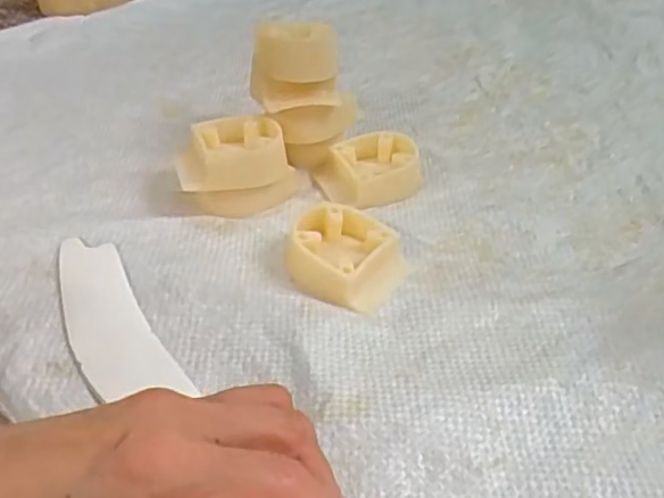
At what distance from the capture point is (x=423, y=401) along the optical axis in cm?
26.0

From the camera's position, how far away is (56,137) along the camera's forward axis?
424mm

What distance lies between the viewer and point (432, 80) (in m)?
0.514

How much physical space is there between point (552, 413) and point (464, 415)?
37 mm

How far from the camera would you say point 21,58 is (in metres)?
0.525

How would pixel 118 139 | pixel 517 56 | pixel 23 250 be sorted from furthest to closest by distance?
pixel 517 56, pixel 118 139, pixel 23 250

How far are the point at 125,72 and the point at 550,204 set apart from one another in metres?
0.344

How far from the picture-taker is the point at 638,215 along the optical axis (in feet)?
1.233

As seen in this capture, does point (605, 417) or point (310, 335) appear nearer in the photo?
point (605, 417)

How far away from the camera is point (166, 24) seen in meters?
0.587

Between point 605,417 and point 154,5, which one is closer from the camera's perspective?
point 605,417

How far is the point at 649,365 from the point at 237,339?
0.184 meters

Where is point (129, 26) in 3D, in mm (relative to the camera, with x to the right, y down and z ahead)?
(-183, -201, 577)

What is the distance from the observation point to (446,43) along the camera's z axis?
569 mm

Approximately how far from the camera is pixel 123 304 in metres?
0.305

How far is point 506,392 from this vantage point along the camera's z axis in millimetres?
265

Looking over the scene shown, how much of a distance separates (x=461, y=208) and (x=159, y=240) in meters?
0.174

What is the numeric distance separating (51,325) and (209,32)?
0.360 metres

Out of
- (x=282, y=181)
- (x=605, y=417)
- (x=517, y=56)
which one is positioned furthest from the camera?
(x=517, y=56)

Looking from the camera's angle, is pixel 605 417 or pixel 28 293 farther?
pixel 28 293

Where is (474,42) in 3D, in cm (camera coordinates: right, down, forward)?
(12.8, -18.5, 57.4)

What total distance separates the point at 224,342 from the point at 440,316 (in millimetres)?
102

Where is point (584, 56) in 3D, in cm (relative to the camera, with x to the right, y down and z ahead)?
(22.0, -16.8, 55.7)
